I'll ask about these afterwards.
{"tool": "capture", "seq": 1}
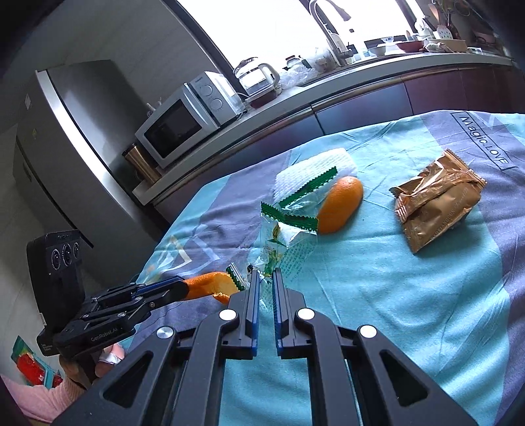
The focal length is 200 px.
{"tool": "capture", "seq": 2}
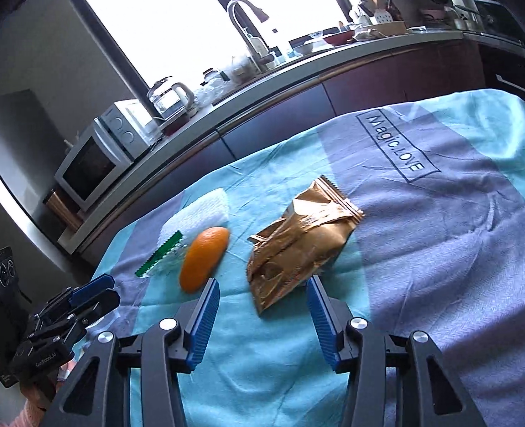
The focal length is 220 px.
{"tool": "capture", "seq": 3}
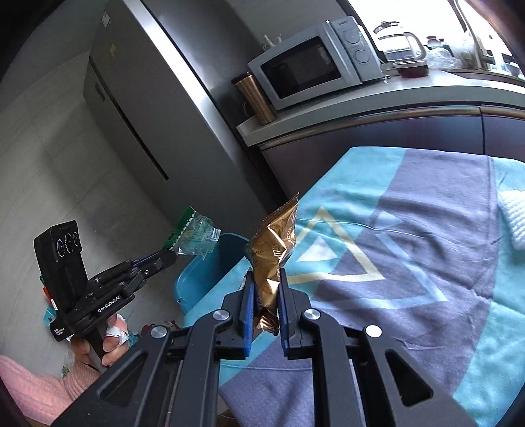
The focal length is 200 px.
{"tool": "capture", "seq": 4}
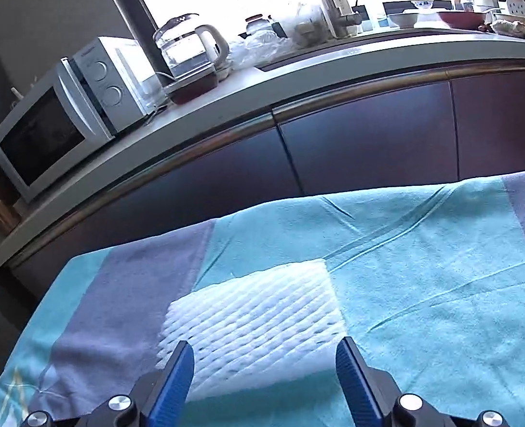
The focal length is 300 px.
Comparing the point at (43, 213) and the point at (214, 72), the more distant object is the point at (214, 72).
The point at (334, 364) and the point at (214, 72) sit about 66.5 centimetres from each other.
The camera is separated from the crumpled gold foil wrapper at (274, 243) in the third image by 10.7 centimetres.
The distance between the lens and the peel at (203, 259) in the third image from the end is 20.2 centimetres.
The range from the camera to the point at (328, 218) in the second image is 14.7 centimetres.
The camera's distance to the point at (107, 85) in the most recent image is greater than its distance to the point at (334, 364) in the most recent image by 44.2 centimetres.
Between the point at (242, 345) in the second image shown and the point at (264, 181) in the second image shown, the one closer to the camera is the point at (242, 345) in the second image shown.
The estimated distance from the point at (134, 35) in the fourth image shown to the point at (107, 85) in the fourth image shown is 42.5 centimetres.
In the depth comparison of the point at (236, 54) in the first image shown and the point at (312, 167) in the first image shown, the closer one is the point at (312, 167) in the first image shown.
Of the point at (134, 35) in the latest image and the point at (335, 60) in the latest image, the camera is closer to the point at (335, 60) in the latest image.
